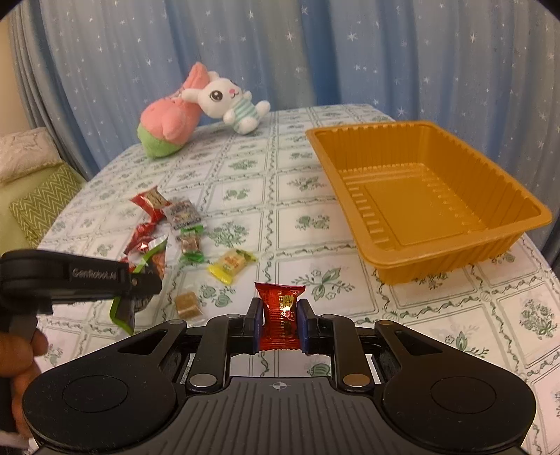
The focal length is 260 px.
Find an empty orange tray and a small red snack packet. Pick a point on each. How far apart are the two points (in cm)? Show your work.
Empty orange tray: at (430, 255), depth ≈ 14.9 cm
Small red snack packet: at (280, 315), depth ≈ 12.6 cm
Difference across the image ≈ 10.0 cm
Depth difference = 14.9 − 12.6 = 2.3 cm
Distance = √(difference across the image² + depth difference²) = √(10.0² + 2.3²) = 10.3 cm
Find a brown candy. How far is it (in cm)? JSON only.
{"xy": [187, 304], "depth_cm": 21.6}
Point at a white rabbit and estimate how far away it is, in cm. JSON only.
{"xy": [228, 102], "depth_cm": 50.3}
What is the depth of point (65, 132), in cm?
95.0
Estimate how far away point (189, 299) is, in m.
0.220
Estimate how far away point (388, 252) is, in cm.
15.8
